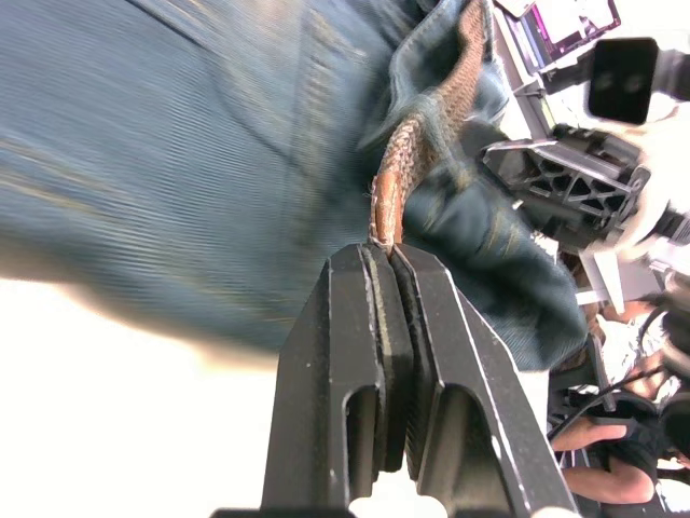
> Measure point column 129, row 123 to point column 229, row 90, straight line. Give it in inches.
Roughly 1.4 in.
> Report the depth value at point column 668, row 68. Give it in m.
Looks like 0.201 m.
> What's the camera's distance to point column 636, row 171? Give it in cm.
Maybe 17.8 cm.
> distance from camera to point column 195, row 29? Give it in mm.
124 mm.
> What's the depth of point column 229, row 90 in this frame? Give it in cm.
Around 13.1 cm.
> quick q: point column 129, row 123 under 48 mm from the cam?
No.
